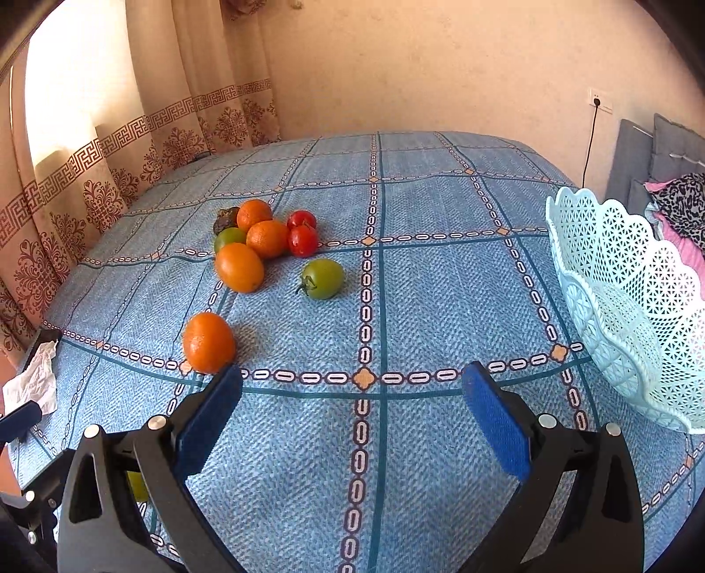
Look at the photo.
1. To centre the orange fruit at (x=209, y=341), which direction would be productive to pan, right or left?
Left
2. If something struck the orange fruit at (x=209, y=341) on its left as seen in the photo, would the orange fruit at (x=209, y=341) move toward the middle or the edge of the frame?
The middle
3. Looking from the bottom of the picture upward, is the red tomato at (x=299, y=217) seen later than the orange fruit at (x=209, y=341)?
Yes
